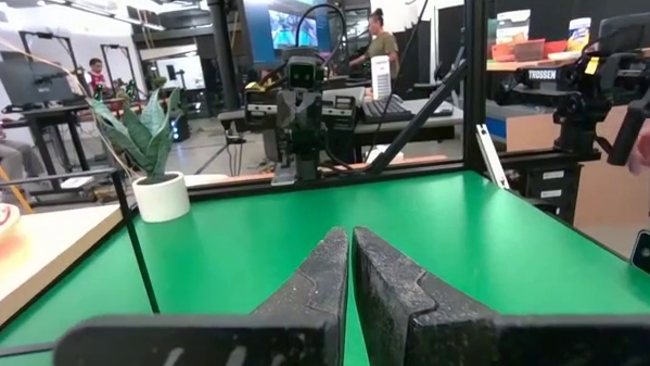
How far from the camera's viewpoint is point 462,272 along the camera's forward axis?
0.42 metres

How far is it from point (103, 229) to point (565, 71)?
2.802ft

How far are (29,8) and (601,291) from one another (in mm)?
5061

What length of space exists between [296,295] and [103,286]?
0.51m

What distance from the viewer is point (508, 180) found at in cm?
80.7

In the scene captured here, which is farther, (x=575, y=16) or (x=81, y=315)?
(x=575, y=16)

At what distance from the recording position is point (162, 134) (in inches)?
25.91

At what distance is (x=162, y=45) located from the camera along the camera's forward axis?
420.7 centimetres

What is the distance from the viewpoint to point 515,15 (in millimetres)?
2531

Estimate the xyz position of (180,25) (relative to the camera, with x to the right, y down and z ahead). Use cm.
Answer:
(-174.7, -190.3, 421.8)

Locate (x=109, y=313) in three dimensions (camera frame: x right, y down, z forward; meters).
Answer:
(-0.258, 0.155, 0.410)

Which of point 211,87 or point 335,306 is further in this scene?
point 211,87

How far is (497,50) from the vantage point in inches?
97.54

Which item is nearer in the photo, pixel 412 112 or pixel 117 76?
pixel 412 112

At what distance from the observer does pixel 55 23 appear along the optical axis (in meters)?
3.73

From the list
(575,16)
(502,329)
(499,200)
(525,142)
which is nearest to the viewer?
(502,329)

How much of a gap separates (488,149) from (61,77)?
15.180 ft

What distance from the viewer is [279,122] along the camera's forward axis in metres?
0.58

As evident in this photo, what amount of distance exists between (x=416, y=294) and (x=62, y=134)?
199.27 inches

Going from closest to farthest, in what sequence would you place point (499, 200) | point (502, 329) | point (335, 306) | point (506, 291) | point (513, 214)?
point (502, 329), point (335, 306), point (506, 291), point (513, 214), point (499, 200)

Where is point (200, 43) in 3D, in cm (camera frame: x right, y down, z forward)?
(-150.3, -167.2, 420.7)

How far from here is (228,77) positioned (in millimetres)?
1048

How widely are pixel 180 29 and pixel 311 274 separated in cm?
480.9
